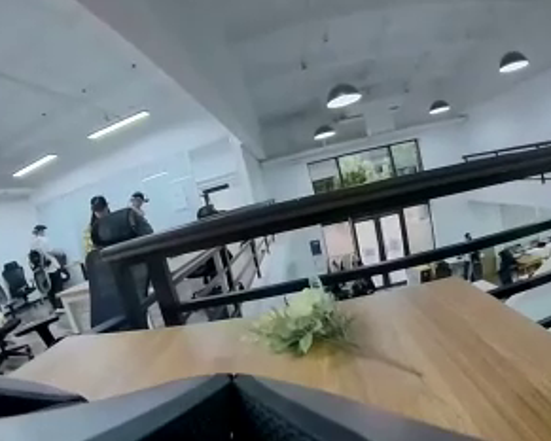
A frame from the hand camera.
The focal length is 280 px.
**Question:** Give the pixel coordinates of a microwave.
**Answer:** not found

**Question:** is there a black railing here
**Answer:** yep

